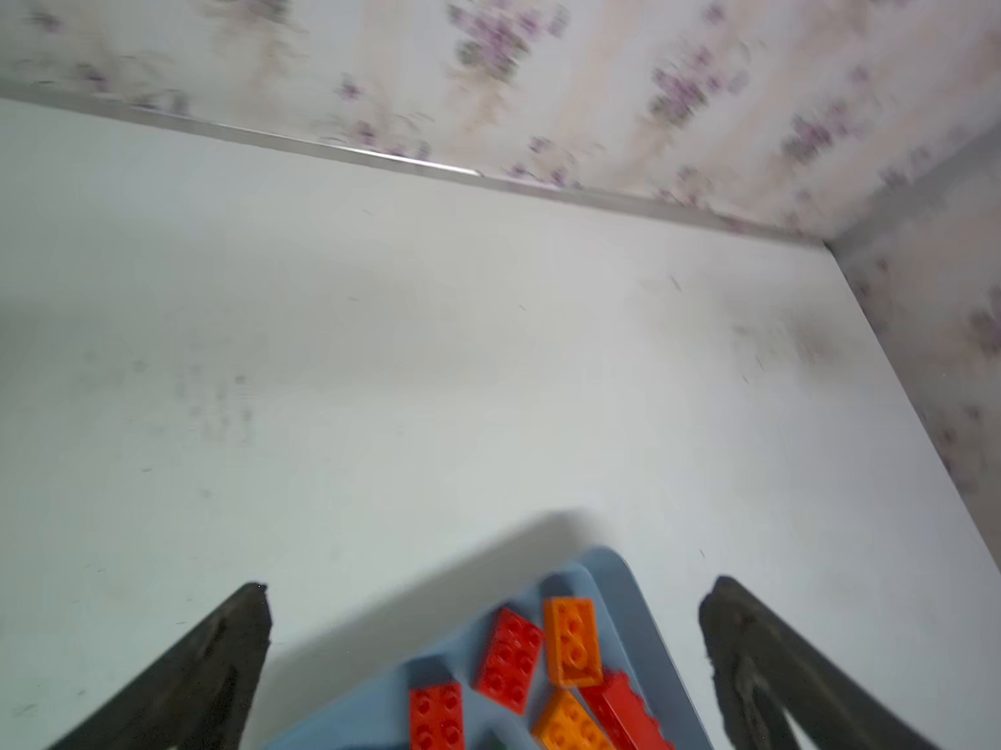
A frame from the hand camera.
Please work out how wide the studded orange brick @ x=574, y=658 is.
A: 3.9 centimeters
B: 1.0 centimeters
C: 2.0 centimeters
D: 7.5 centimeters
A: 3.9 centimeters
